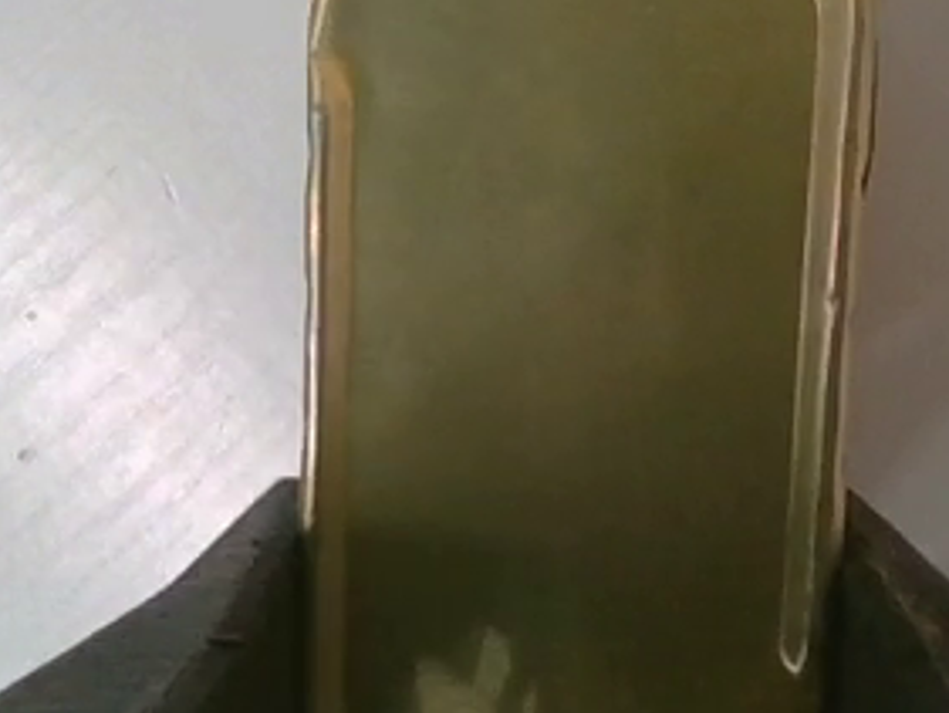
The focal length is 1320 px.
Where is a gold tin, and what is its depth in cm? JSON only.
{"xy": [589, 62], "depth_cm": 11.4}
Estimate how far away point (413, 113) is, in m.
0.115
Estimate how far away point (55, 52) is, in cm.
17.2
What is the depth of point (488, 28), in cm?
11.4
